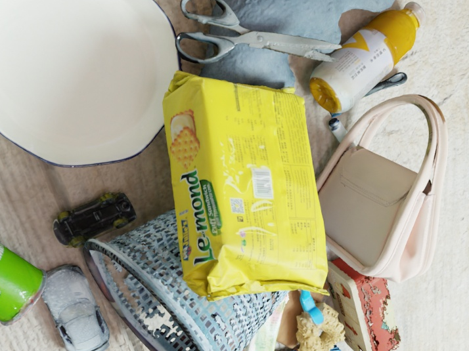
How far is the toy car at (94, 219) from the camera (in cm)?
69.1
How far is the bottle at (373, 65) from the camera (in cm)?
79.3
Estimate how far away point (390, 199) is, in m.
0.747
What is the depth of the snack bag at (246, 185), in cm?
62.6
